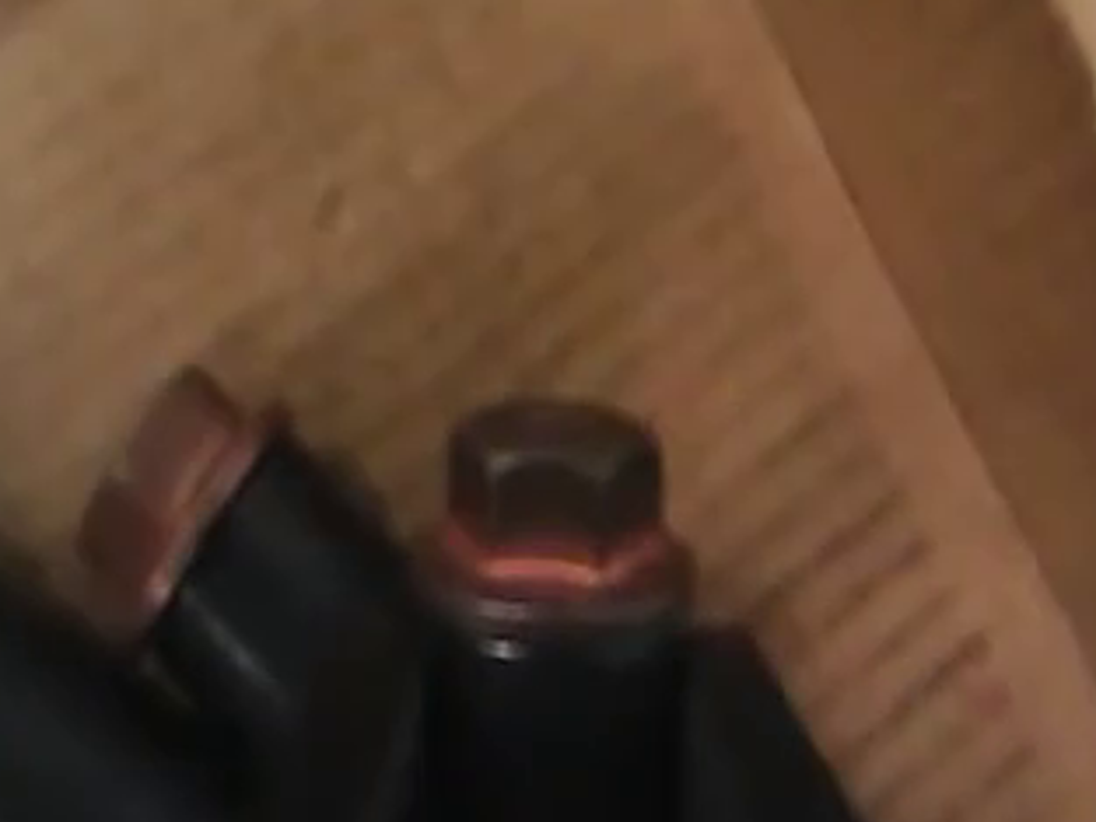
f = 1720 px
Q1. Hey, how wide's the bolts? (in cm) Digits only.
A1. 1.4

Q2. The bolts is how far from the camera? (in cm) Digits only.
A2. 10.3

